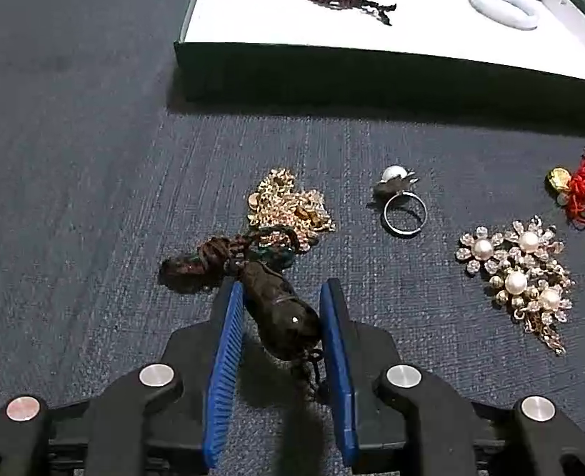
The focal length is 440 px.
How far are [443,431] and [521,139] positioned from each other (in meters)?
0.21

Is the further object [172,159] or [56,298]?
[172,159]

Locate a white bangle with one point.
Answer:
[503, 7]

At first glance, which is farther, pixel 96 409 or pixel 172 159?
pixel 172 159

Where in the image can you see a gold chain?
(288, 207)

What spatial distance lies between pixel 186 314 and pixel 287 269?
0.04 m

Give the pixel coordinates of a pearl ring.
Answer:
(399, 198)

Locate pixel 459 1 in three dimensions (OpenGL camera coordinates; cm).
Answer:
(14.6, 19.7, -31.8)

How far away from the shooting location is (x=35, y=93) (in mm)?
214

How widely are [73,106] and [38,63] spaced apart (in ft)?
0.20

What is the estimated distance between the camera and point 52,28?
25.7 cm

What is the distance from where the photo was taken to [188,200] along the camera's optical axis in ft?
0.59

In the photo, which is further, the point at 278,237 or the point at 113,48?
the point at 113,48

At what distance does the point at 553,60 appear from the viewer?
0.28 metres

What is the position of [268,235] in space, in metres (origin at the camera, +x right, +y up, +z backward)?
(-0.009, 0.001, -0.164)

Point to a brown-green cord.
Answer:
(211,256)

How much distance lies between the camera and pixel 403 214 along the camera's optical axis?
0.18 meters

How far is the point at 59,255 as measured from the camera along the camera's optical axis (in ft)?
0.52

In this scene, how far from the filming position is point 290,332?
0.12 meters

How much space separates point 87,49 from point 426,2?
261 millimetres

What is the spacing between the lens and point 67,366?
0.444ft

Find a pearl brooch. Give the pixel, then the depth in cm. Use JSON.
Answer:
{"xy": [521, 274], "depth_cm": 15.9}

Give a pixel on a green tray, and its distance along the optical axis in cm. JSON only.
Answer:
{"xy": [418, 83], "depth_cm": 20.9}
